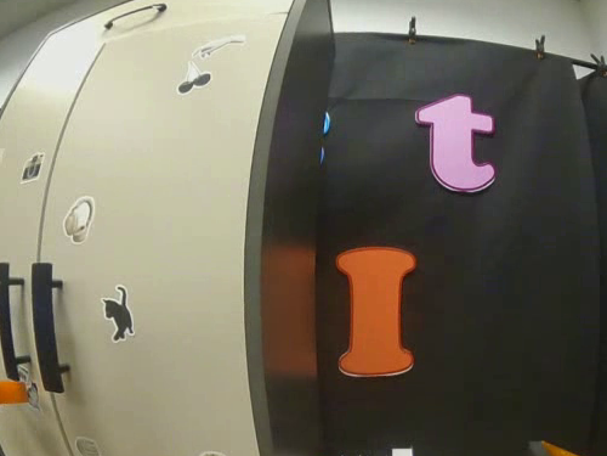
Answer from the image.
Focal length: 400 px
In the comparison between pixel <477, 354> and pixel <311, 356>, the closer to the camera is pixel <311, 356>.
In the comparison between pixel <330, 355> and pixel <198, 452>, the closer to the camera is pixel <198, 452>.
In the comparison between pixel <187, 331> and pixel <493, 321>, the closer to the camera is pixel <187, 331>.
The scene depth at pixel <317, 101> is 66.8cm.
A straight line from pixel <198, 452> to pixel <311, 356> would be 32.8cm long.
Taking depth into account, pixel <477, 354> and pixel <317, 101> are 73.1cm apart.
The Euclidean distance from pixel <187, 331> to pixel <493, 321> measures 73.2cm.
